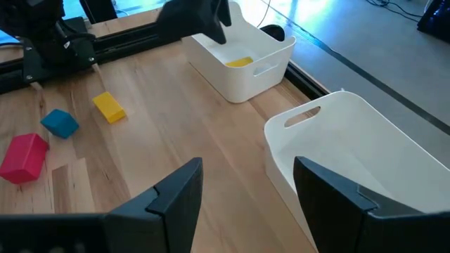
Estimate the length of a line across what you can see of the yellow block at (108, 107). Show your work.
Actual size ~ 2.8 cm
Edges: (102, 112), (116, 102)
Size in the image = sqrt((116 - 102)**2 + (112 - 102)**2) = 17 px
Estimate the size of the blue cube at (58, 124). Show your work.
Actual size ~ 3.7 cm
Edges: (51, 132), (69, 114)
Size in the image = sqrt((69 - 51)**2 + (132 - 114)**2) = 25 px
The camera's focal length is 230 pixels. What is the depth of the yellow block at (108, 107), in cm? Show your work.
Distance from the camera = focal length * actual size / size in the image = 230 * 2.8 / 17 = 37.9 cm
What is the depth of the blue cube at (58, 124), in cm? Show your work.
Distance from the camera = focal length * actual size / size in the image = 230 * 3.7 / 25 = 34.0 cm
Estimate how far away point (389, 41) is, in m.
2.075
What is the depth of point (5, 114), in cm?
38.6
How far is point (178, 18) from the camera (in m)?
0.253
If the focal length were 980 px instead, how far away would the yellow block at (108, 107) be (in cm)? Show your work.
Distance from the camera = focal length * actual size / size in the image = 980 * 2.8 / 17 = 161.4 cm
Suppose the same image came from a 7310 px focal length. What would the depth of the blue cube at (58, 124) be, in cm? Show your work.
Distance from the camera = focal length * actual size / size in the image = 7310 * 3.7 / 25 = 1081.9 cm
